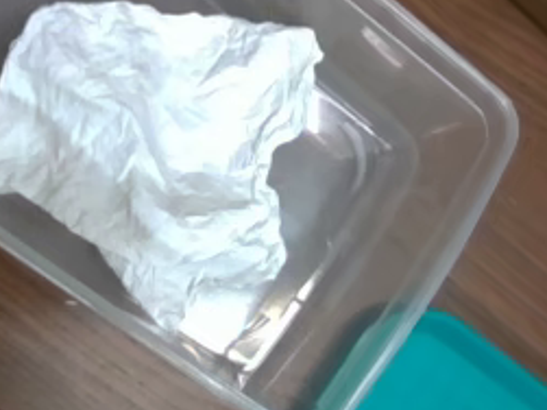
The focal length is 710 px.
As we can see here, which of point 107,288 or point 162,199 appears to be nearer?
point 162,199

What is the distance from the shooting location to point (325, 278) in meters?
0.418

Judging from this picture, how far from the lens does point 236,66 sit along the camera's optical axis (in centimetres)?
36.4

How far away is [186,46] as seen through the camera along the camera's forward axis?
1.193 feet

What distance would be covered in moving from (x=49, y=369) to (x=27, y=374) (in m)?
0.012

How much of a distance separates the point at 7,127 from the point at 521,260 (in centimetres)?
32.0

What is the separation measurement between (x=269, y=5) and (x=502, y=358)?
249mm

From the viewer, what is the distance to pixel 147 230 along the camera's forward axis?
334 millimetres

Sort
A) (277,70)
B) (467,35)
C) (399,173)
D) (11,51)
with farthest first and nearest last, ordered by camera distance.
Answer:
1. (467,35)
2. (399,173)
3. (277,70)
4. (11,51)

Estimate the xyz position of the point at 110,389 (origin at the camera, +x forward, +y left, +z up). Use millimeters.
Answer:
(379, 91, -101)

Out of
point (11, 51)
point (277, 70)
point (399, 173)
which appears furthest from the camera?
point (399, 173)

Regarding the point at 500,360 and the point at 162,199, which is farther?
the point at 500,360

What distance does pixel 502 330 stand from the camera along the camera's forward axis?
0.456m

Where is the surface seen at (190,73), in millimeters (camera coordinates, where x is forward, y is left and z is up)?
(360, 44, 67)

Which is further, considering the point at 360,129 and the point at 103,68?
the point at 360,129

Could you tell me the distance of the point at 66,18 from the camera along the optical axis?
333 mm

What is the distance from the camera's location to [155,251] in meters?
0.335

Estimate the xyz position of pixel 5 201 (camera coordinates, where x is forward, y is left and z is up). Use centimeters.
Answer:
(35.7, 14.1, 0.2)

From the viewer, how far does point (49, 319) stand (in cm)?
37.1

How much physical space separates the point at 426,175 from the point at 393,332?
0.378ft

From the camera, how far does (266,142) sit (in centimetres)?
36.6

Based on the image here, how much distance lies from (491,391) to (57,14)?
0.334 meters

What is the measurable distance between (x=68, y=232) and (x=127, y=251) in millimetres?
47
